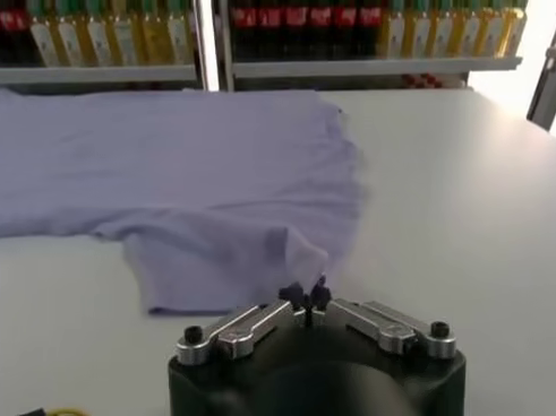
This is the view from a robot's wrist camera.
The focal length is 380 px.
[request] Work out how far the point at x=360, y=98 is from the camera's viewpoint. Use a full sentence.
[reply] The camera is separated from the point at x=360, y=98 by 58.4cm.
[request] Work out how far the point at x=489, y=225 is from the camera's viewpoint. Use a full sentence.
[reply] The camera is separated from the point at x=489, y=225 by 30.6cm.
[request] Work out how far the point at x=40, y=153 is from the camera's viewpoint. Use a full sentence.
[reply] The camera is separated from the point at x=40, y=153 by 43.7cm.
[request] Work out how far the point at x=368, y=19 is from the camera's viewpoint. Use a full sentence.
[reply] The camera is separated from the point at x=368, y=19 by 105.7cm.
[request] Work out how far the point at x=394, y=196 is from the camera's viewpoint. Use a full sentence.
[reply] The camera is separated from the point at x=394, y=196 by 34.7cm.
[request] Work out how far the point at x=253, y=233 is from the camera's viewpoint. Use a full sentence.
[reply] The camera is separated from the point at x=253, y=233 by 28.8cm.
